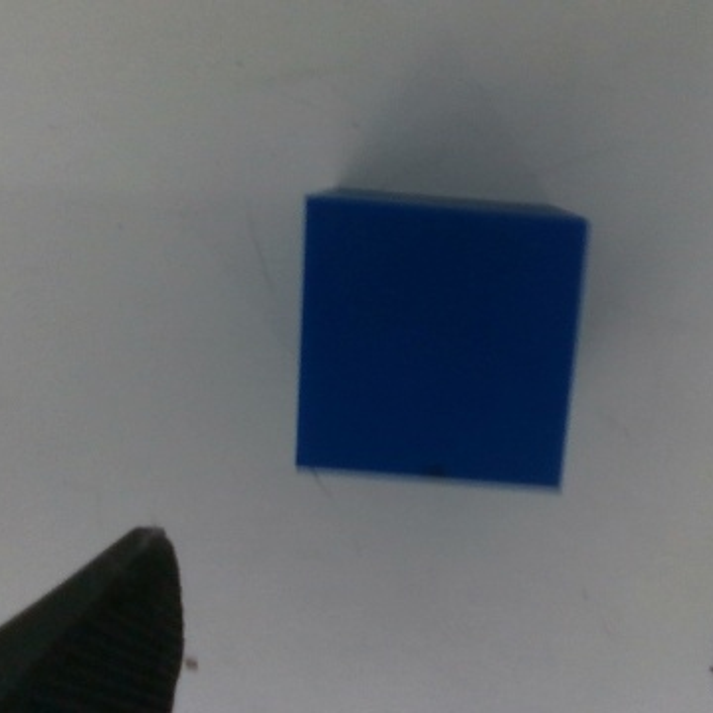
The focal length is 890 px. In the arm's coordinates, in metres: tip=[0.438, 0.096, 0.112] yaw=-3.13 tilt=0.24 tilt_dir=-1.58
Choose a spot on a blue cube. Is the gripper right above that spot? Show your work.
Blue cube: pixel (440, 278)
Going straight down, the gripper lands at: (426, 449)
Error right in the picture ≈ 0.000 m
Error up in the picture ≈ 0.042 m
Picture right, in the arm's axes = (cos(yaw), sin(yaw)) = (cos(-3.13), sin(-3.13)) = (-1.000, -0.012)
Picture up, in the arm's axes = (-sin(yaw), cos(yaw)) = (0.012, -1.000)
Move = error right · picture right + error up · picture up = 0.000 · (-1.000, -0.012) + 0.042 · (0.012, -1.000) = (0.001, -0.042) m
New position = tip + move = (0.438, 0.096) + (0.001, -0.042) = (0.439, 0.054) m
Distance to move = √(0.001² + (-0.042)²) = 0.042 m
Lined up (within 0.02 m)? 0.042 ≥ 0.02, so no
